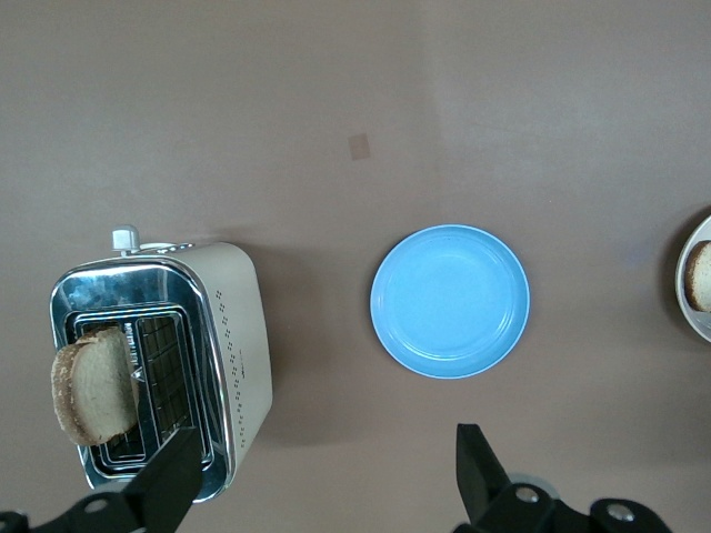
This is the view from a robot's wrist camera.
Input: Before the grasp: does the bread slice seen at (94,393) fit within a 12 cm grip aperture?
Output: yes
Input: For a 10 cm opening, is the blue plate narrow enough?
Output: no
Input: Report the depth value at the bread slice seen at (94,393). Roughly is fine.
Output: roughly 38 cm
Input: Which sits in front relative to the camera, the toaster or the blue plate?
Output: the toaster
